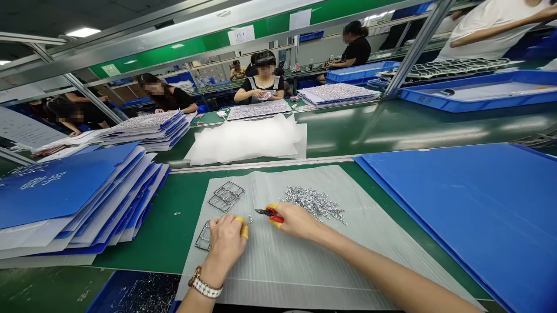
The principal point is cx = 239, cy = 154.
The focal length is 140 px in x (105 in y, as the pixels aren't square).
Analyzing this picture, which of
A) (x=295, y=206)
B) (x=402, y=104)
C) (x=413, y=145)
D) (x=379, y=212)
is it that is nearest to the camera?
(x=295, y=206)

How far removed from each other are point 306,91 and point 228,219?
1.398m

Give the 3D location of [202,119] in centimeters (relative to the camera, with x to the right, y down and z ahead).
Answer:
(-35.7, -45.0, 131.6)

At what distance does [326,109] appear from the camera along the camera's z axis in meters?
1.015

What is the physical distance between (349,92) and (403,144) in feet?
2.289

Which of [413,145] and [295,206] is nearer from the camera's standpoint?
[295,206]

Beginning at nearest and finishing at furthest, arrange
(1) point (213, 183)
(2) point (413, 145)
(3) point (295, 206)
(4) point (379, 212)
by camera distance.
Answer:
1. (3) point (295, 206)
2. (4) point (379, 212)
3. (1) point (213, 183)
4. (2) point (413, 145)

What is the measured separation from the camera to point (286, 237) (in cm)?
33.5

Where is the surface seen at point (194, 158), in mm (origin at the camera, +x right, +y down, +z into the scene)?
(-237, 32, 712)

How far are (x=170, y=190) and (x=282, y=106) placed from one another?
109.8 centimetres

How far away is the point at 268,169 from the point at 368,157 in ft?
1.209

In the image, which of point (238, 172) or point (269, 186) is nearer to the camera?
point (269, 186)

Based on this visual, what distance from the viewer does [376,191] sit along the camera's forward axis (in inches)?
15.91

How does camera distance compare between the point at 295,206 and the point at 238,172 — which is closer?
the point at 295,206

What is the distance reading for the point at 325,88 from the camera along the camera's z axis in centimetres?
114.3

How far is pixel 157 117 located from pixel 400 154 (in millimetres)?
1353

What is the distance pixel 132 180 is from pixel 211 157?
13.33 inches

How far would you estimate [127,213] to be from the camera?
1.406ft

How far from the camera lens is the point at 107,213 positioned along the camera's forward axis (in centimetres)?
37.4

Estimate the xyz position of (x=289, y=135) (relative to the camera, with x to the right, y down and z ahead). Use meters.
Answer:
(0.259, -0.132, 0.702)

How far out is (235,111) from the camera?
1245 millimetres

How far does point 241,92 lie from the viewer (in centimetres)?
126.0

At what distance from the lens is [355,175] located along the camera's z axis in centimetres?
46.3
